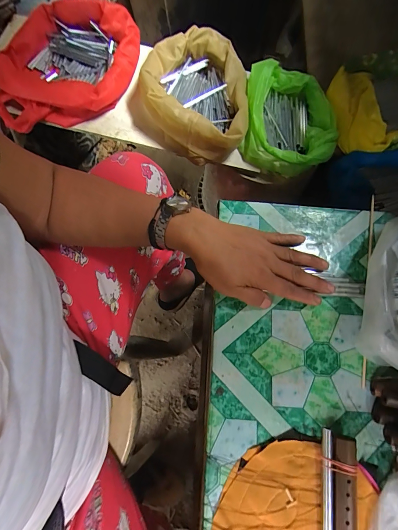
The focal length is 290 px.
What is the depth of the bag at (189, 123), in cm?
59.0
